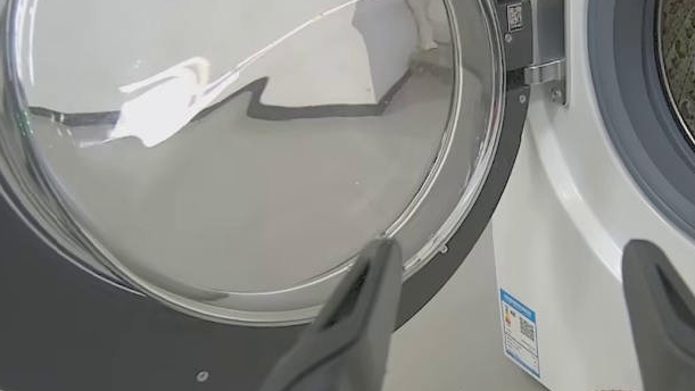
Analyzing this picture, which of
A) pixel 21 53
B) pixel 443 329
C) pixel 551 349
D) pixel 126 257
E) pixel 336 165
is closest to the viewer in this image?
pixel 21 53

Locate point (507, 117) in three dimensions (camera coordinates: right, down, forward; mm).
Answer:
(135, -67, 459)

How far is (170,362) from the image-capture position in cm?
39.7

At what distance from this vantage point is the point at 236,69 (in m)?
0.385

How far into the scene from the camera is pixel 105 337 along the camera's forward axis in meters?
0.375

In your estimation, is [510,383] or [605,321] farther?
[510,383]

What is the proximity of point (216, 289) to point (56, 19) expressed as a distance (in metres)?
0.186

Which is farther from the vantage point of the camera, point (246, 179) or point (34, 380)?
point (246, 179)

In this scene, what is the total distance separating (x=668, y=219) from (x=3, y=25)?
446 mm

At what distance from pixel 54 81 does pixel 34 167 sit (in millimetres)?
48

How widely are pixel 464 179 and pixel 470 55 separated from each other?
0.352 ft

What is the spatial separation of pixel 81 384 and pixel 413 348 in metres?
0.479

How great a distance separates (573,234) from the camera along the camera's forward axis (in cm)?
48.9

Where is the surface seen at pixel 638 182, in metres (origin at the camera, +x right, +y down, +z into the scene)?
(0.237, -0.009, 0.417)

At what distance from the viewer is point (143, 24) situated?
35.7 cm

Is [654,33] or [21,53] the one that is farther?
[654,33]

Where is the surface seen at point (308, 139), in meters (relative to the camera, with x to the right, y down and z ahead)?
(-0.027, -0.042, 0.426)

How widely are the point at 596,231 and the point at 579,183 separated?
0.047m

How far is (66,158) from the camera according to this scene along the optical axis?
35.4 cm

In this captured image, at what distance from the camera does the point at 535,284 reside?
0.577 m

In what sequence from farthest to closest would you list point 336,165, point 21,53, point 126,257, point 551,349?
point 551,349
point 336,165
point 126,257
point 21,53

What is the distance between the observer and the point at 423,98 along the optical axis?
44.2cm

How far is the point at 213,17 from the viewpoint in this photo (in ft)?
1.211
